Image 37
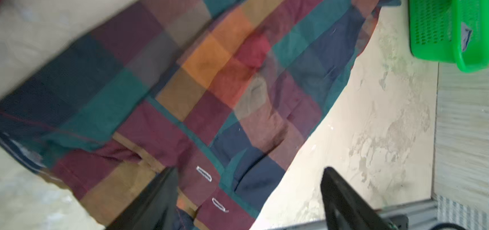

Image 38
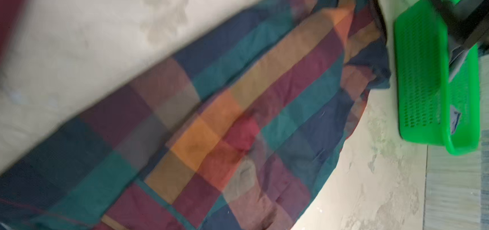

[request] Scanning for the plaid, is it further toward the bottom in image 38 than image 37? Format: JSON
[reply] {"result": "yes"}
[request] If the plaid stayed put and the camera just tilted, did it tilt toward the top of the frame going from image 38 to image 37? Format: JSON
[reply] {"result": "no"}
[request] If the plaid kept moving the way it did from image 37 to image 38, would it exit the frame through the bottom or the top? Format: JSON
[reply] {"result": "the bottom"}
